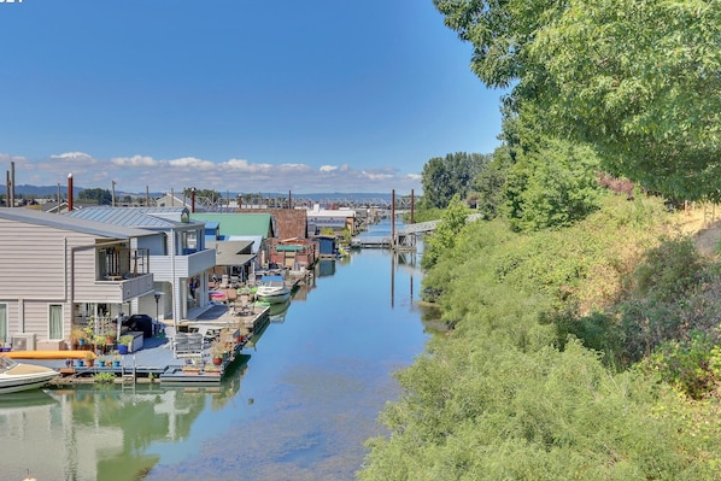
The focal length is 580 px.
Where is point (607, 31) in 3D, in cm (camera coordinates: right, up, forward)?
(322, 272, 758)

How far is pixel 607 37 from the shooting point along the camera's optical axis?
7740 millimetres

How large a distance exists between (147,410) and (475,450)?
44.2 feet

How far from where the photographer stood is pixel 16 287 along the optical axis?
21138 mm

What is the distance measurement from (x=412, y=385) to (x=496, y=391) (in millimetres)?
1488

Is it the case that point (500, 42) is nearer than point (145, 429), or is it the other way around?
point (500, 42)

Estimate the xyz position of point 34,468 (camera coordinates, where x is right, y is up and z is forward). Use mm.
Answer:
(-7630, -5331, 13387)

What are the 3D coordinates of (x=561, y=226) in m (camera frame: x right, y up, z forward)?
(9.29, 0.67, 26.82)

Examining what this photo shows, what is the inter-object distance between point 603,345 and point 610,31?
6.39 meters

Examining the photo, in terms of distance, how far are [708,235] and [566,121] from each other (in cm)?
1021

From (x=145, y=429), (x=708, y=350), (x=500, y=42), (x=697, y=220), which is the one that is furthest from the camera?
(x=697, y=220)

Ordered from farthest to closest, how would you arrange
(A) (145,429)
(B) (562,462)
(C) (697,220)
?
(C) (697,220) → (A) (145,429) → (B) (562,462)

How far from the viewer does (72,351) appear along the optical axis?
2028 cm

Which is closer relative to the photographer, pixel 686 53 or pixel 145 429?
pixel 686 53

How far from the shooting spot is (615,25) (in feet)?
24.1

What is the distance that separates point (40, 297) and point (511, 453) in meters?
19.9

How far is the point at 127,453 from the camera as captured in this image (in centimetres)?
1477

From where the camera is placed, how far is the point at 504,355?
10.5m

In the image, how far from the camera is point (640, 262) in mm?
16393

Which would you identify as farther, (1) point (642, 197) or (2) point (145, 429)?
(1) point (642, 197)

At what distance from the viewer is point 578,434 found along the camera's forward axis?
6833mm

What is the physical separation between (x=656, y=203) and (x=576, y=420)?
18.0 meters

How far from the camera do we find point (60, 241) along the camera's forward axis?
21.3 meters
